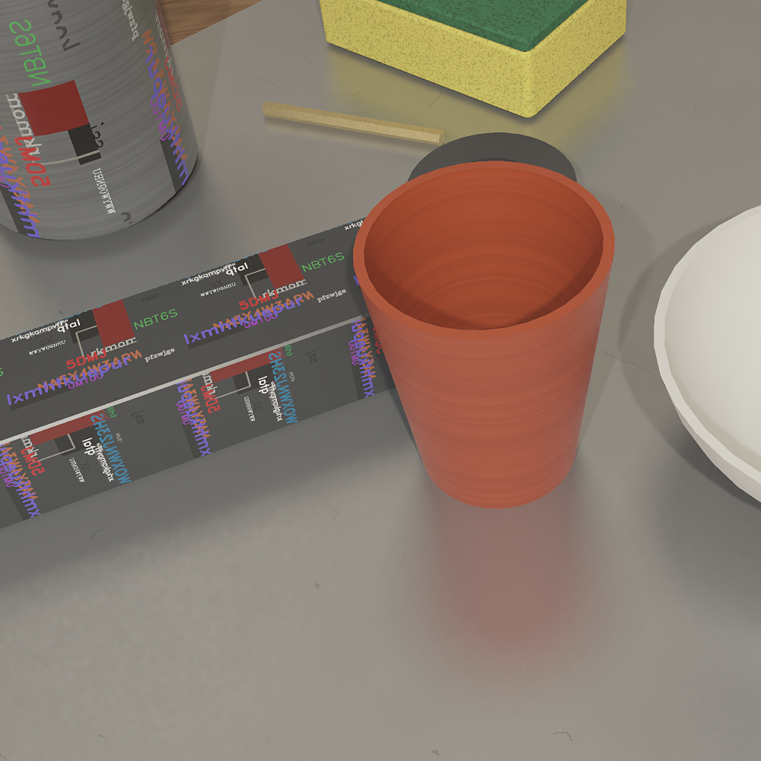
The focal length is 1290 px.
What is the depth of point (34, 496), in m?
0.41
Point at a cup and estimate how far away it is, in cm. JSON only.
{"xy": [483, 277], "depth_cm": 39.4}
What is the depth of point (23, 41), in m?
0.43
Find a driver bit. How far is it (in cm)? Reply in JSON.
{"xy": [354, 123], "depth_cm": 52.6}
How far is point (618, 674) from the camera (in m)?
0.35
